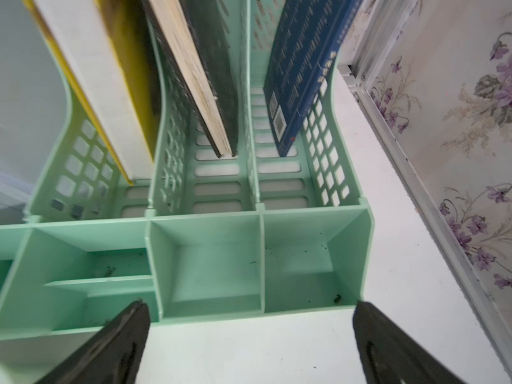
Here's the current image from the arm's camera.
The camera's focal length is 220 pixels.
Q1. tool tip to the mint green slotted desk organizer at (x=210, y=266), distance please
No need to be exact.
A1. 4 in

